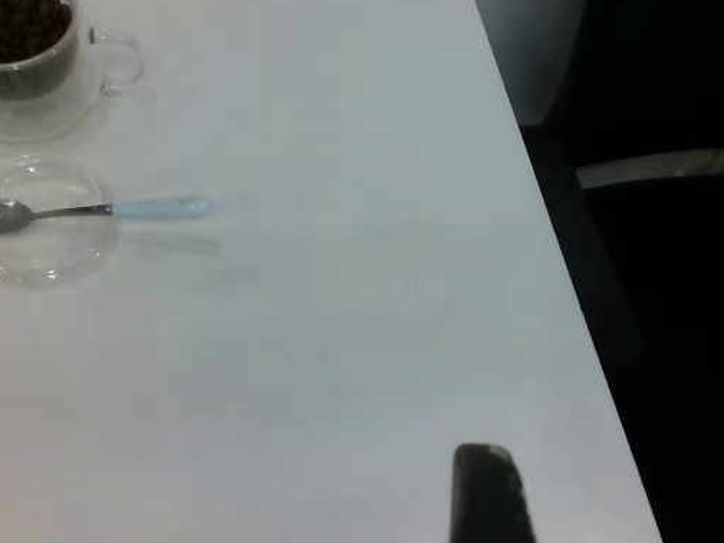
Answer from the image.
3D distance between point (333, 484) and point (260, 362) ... 0.081 metres
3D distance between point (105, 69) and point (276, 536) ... 0.334 metres
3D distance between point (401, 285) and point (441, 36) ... 0.217 metres
